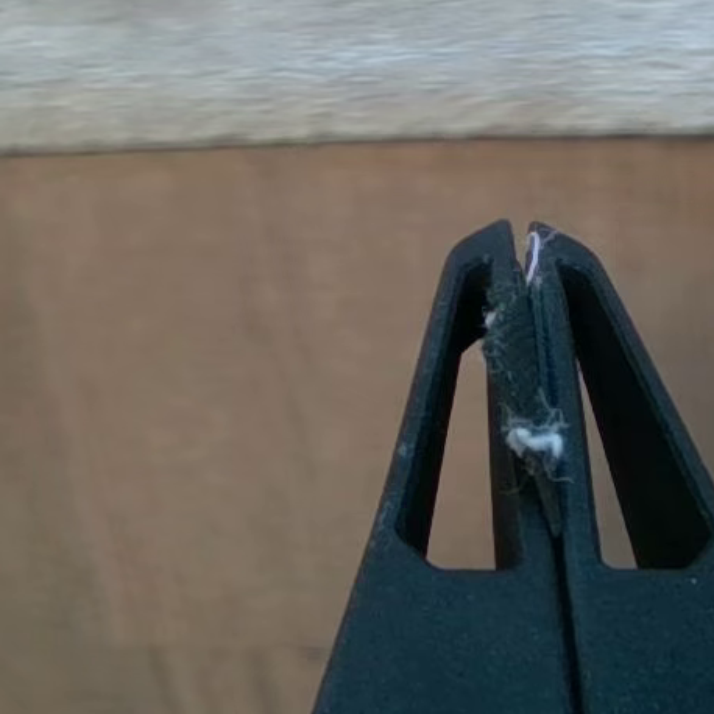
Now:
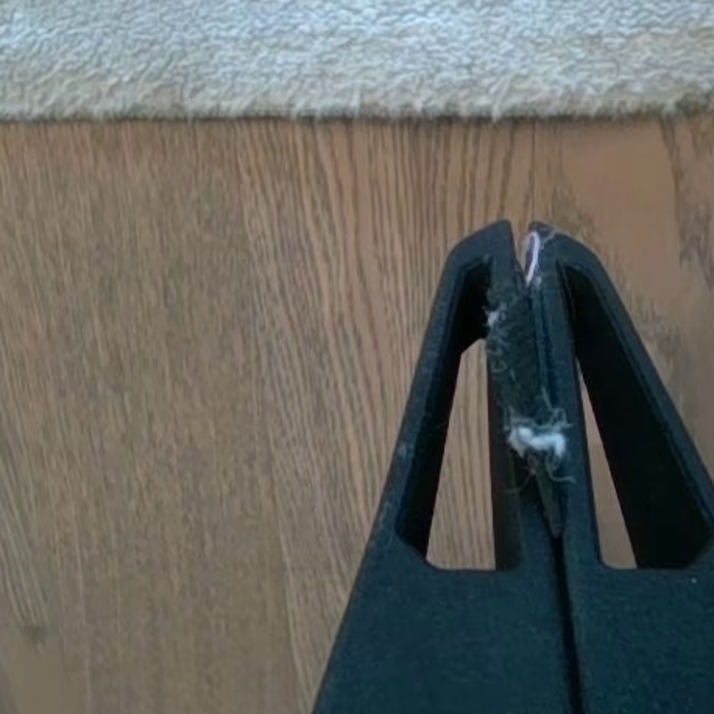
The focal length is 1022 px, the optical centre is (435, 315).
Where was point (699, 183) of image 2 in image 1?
out of view
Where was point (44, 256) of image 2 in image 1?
[374, 276]
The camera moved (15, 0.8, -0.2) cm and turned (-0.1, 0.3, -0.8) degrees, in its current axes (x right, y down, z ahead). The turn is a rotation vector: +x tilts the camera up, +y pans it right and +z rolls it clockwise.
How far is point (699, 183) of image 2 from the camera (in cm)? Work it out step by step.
Same point in image 1: out of view, so can't triangulate
Depth by eye ≈ 43.9 cm
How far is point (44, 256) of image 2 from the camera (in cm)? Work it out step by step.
Same point in image 1: (374, 276)
Lens distortion: small
Corrected for the turn = (374, 276) rotated by (0.1, -0.3, 0.8) degrees = (369, 273)
Disparity in x = 369 - 44 = 325 px
Pixels from centre = 369 - 435 = -66 px
Depth = (focal length * move right - pixels from centre * move ahead) / disparity = (1022 * 15 - (-66) * (-0.2)) / 325 = (15330 - 13.2) / 325 = 15316.8 / 325 = 47.1 cm
